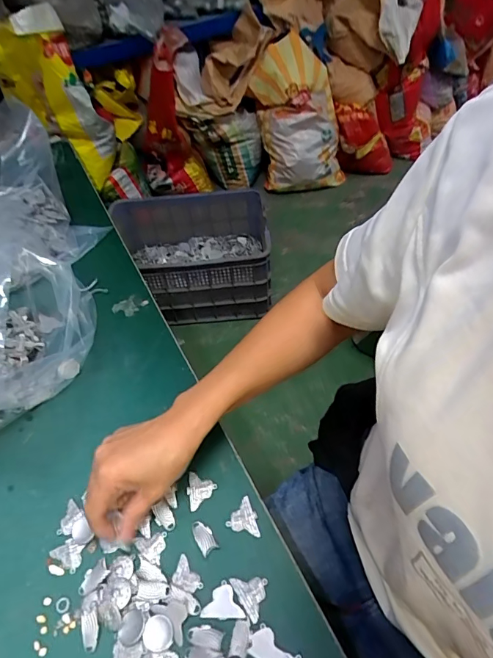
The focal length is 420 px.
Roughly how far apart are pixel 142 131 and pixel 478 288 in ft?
5.948

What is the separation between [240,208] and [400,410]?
4.486 ft

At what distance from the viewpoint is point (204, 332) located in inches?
59.02

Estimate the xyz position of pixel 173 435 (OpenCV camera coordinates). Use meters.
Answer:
(-0.062, 0.091, 0.363)

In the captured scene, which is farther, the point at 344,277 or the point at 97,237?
the point at 97,237

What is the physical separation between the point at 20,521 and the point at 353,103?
70.94 inches

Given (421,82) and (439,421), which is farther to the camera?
(421,82)

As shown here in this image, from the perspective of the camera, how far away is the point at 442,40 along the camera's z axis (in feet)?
5.618

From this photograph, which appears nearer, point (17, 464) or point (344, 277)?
point (344, 277)

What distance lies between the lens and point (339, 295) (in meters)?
0.354

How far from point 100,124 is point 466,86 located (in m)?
1.768

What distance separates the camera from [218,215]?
1.566 m

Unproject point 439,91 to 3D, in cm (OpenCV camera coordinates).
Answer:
(87.1, -107.3, 192.1)

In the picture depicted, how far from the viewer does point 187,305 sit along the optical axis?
1.419 m

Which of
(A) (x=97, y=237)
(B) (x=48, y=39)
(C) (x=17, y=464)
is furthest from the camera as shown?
(B) (x=48, y=39)

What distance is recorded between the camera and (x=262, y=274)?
1.329m

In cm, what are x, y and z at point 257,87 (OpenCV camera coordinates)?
(4.2, -95.3, 167.4)

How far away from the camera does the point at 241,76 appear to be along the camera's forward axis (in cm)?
171.9

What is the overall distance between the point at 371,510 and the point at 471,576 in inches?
7.43

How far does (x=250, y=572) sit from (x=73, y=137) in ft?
5.472

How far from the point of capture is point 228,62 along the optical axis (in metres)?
1.685

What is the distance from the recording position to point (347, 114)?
170.3cm

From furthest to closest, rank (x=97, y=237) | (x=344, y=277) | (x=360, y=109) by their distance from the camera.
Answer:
(x=360, y=109) → (x=97, y=237) → (x=344, y=277)
